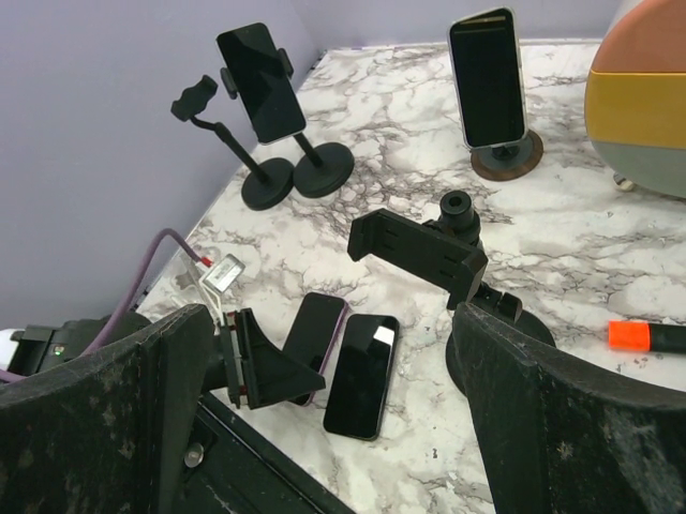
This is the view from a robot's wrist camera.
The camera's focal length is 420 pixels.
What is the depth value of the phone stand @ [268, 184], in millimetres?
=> 752
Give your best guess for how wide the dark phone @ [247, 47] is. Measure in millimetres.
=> 66
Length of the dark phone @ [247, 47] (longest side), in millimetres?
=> 146
